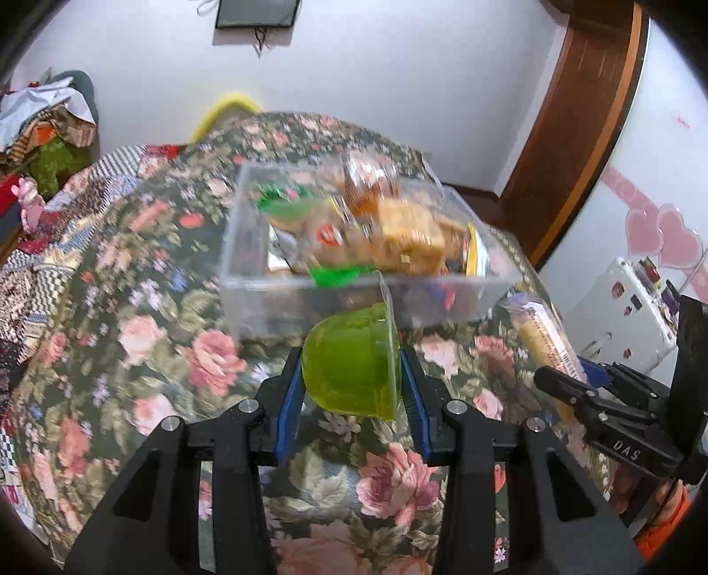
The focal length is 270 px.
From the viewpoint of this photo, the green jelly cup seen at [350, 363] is 0.102 m away.
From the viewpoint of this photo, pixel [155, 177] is 0.392 m away.
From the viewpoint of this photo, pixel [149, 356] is 0.157 m away.
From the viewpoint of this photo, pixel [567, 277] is 1.043 m away.
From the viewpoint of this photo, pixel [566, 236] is 1.026 m away.
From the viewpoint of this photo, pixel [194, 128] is 1.117 m away.
